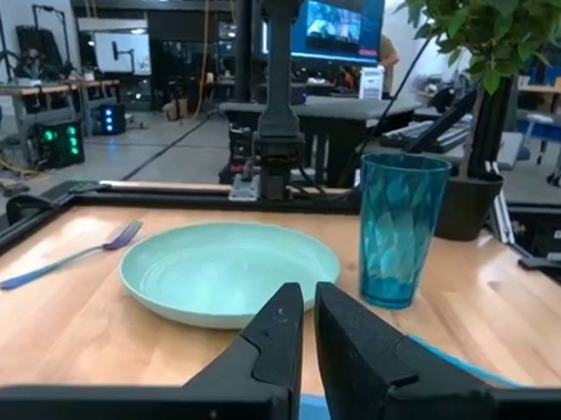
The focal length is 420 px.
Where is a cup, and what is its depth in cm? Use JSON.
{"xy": [404, 177], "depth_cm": 39.0}
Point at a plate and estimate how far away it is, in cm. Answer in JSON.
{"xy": [203, 272], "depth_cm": 50.7}
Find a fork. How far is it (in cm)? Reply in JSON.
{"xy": [12, 283], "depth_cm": 47.1}
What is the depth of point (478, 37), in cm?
55.3
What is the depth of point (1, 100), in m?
4.271
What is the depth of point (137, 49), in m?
5.325
